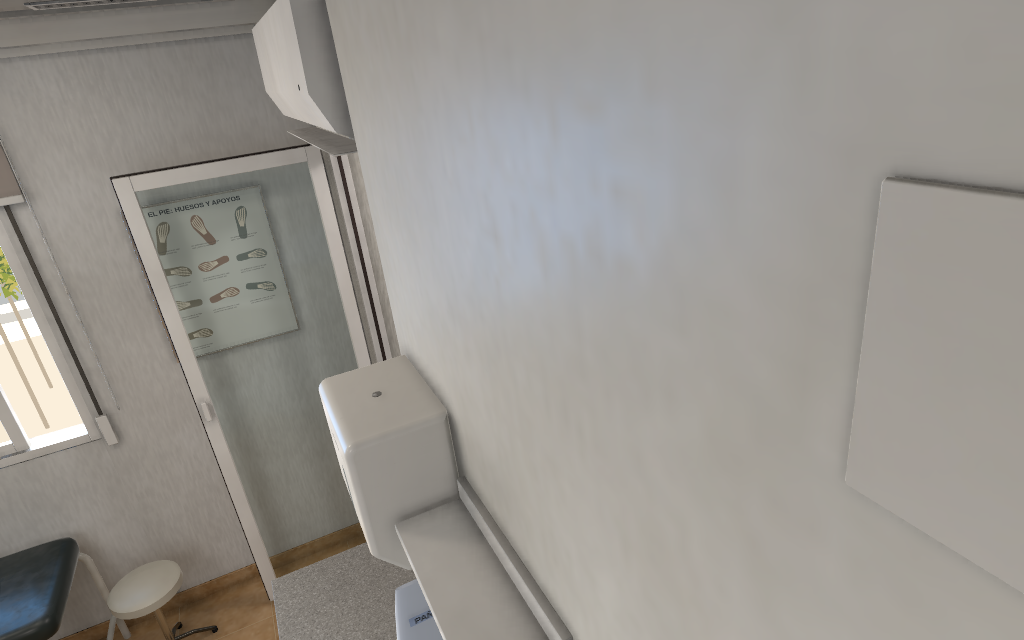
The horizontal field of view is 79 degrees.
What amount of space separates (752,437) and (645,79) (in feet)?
0.618

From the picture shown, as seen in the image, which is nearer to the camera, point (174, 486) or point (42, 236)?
point (42, 236)

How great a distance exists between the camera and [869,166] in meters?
0.215

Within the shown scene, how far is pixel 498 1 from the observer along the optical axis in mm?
430

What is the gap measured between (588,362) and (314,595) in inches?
60.68

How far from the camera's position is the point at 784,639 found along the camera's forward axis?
33.3cm

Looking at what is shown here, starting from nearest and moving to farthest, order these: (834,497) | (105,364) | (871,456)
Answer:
(871,456) < (834,497) < (105,364)

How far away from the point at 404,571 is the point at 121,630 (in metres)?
1.720

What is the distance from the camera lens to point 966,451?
0.680ft

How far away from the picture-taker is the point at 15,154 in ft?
6.587

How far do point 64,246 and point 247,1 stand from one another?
1.058 m

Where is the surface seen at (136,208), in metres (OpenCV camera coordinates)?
(-1.227, -0.364, 2.015)

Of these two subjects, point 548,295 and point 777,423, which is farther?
point 548,295

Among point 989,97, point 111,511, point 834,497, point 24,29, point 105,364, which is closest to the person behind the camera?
point 989,97

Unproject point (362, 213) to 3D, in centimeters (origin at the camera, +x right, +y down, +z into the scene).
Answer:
(-57.6, -41.0, 237.7)

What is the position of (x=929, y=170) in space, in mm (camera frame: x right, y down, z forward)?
(133, -48, 197)

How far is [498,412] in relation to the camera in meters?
0.698

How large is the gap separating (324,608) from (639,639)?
1.373 meters

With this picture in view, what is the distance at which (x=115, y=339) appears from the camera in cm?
230.6

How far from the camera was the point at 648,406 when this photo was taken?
1.297ft

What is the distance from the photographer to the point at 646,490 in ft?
1.406

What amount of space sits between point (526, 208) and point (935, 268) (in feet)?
1.037

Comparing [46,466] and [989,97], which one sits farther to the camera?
[46,466]
